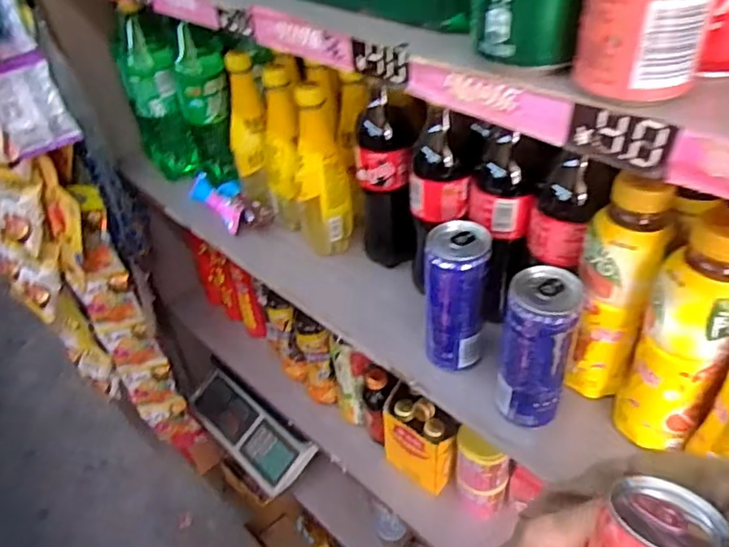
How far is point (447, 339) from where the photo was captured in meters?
0.542

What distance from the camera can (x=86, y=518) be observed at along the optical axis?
5.238 ft

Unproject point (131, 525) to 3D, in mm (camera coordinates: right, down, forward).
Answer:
(-640, 691, 1566)

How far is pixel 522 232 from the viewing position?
20.59 inches

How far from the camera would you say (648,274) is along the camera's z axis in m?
0.422

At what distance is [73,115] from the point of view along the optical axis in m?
0.774

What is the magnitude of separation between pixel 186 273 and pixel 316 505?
53.3cm

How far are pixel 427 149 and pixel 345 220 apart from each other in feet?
0.586

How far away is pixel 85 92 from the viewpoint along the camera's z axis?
2.570 feet

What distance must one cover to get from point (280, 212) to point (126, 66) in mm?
285

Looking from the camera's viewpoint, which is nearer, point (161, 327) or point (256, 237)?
point (256, 237)

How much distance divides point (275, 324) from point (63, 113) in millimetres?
408

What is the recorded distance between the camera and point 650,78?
26.8 cm

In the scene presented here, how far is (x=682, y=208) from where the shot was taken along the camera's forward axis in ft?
1.407

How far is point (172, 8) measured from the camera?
529 millimetres

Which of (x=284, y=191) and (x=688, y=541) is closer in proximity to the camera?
(x=688, y=541)

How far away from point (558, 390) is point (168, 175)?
0.624 metres

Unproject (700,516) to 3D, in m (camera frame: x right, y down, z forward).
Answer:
(0.159, 0.115, 0.270)

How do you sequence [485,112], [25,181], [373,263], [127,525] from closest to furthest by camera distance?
[485,112] → [373,263] → [25,181] → [127,525]

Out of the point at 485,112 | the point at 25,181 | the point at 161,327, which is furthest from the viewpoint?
the point at 161,327

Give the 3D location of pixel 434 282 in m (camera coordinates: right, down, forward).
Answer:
(0.061, 0.008, 0.499)

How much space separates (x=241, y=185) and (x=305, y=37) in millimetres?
383

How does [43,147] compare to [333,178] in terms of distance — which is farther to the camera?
[43,147]
